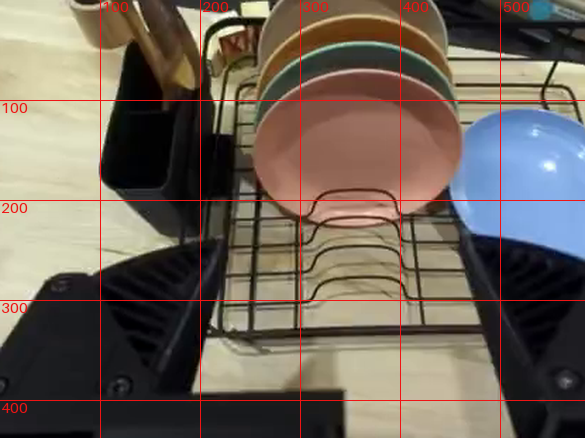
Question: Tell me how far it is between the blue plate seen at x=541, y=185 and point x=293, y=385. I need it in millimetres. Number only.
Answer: 303

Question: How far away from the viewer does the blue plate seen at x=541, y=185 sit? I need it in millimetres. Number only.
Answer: 489

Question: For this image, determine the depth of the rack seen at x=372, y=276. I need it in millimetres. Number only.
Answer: 476

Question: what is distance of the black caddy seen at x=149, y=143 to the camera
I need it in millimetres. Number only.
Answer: 447

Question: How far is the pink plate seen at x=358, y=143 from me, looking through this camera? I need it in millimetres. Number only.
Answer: 435

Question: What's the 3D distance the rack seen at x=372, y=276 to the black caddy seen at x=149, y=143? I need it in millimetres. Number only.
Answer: 231

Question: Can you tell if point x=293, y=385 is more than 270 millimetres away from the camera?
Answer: yes

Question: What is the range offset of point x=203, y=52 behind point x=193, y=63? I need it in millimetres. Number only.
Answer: 181

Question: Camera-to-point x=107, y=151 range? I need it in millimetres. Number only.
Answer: 398

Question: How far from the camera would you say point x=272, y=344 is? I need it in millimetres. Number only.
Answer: 455

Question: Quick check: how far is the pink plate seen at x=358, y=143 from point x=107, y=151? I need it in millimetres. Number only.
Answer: 198

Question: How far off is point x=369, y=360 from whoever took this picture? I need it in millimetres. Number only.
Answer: 444

